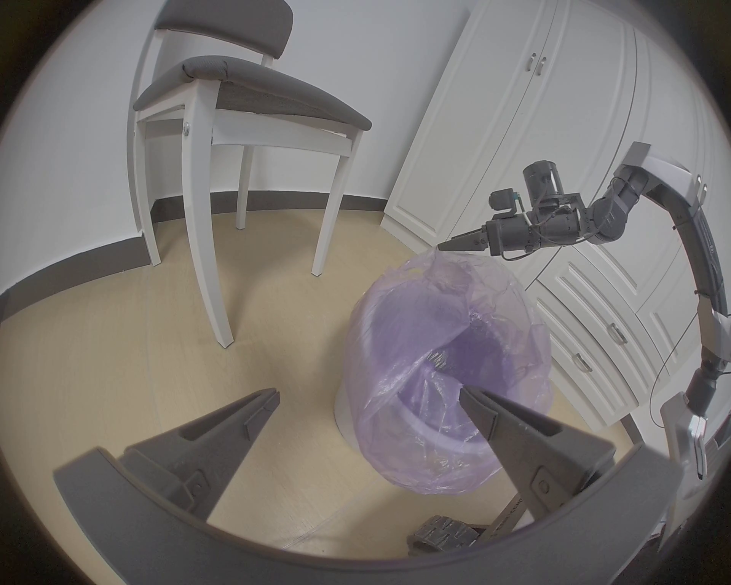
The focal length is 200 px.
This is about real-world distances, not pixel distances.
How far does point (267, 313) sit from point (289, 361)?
135mm

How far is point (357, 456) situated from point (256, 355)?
10.61 inches

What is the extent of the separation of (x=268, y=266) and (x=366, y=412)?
1.750 ft

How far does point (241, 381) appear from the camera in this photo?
1.017 feet

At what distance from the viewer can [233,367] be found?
0.320 meters

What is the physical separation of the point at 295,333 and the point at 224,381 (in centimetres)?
18.1

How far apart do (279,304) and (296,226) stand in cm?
45.1

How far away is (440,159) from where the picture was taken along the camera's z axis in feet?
2.425

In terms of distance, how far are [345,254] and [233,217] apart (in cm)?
49.0

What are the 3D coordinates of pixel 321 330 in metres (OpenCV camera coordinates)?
(-0.100, 0.088, 0.461)

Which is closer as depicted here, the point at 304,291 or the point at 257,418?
the point at 257,418

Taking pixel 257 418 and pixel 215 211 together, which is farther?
pixel 215 211

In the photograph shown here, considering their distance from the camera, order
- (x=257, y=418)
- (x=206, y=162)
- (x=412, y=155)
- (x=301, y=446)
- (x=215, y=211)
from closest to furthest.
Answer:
(x=257, y=418), (x=206, y=162), (x=301, y=446), (x=215, y=211), (x=412, y=155)

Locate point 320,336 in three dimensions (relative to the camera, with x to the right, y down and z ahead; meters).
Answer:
(-0.101, 0.099, 0.446)

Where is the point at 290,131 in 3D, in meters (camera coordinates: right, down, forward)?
(-0.101, -0.224, 0.215)

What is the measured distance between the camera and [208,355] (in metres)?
0.314

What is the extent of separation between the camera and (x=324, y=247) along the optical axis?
0.538m

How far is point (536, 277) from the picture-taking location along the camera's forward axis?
1.954 ft

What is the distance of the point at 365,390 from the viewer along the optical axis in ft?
0.506

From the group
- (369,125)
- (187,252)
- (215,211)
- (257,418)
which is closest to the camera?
(257,418)

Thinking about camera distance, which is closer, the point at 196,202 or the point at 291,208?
the point at 196,202

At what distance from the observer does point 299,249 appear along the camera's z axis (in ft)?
2.199

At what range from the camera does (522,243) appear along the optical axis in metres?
0.230
